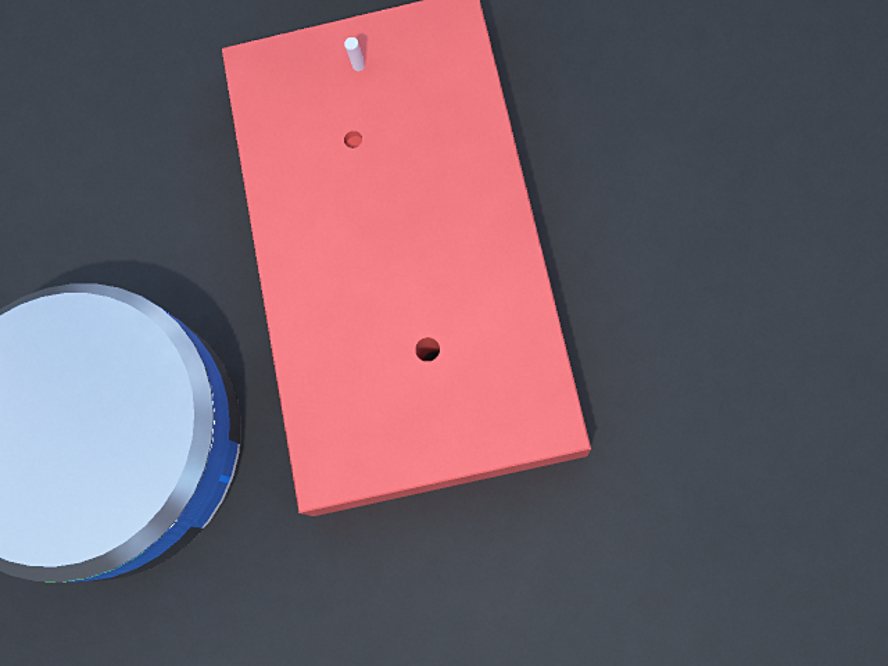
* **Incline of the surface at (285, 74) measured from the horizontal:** 0°
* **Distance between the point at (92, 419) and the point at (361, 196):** 10.2 centimetres
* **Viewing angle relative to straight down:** 15°
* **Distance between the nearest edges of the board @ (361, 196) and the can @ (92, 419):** 1.6 centimetres
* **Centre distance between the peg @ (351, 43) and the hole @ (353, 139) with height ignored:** 2.5 centimetres
